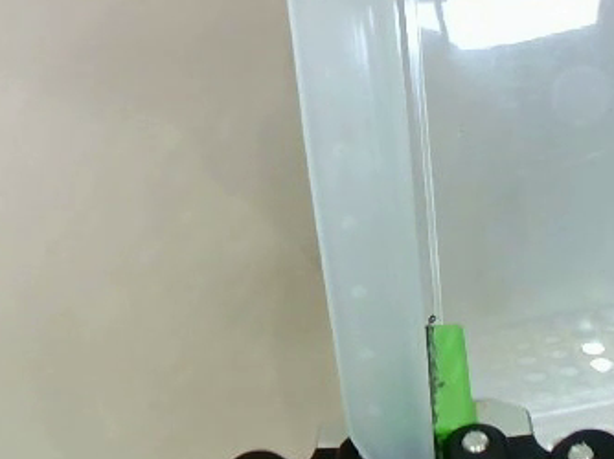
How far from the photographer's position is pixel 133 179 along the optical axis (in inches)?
7.80

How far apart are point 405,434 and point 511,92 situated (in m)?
0.104

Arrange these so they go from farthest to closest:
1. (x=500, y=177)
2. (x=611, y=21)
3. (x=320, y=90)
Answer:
(x=500, y=177)
(x=611, y=21)
(x=320, y=90)

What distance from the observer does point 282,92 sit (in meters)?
0.181

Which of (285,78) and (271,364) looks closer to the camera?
(285,78)

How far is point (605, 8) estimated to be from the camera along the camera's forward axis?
0.151 metres

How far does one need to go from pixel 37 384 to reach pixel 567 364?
189 mm

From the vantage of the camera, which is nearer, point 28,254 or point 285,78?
point 285,78

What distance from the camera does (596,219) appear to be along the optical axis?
176mm

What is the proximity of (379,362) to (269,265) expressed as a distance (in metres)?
0.108

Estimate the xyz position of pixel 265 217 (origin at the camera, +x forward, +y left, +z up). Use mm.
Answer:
(196, 12, 3)

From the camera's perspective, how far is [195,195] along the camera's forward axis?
19.7 cm

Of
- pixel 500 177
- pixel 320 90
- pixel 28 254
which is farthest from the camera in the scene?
pixel 28 254

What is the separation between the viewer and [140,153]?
194 mm

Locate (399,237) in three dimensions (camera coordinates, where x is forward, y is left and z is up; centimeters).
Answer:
(9.3, -1.3, -0.1)

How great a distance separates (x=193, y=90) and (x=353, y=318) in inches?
4.32

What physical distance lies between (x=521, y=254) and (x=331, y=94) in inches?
4.66

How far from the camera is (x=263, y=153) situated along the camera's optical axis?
0.188 meters

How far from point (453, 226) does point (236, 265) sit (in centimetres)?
6.7

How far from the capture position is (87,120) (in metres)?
0.193

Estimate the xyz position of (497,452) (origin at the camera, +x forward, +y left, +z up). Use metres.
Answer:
(0.097, -0.029, -0.035)

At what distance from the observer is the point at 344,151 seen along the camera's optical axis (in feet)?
0.287

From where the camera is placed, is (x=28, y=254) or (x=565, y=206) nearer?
(x=565, y=206)
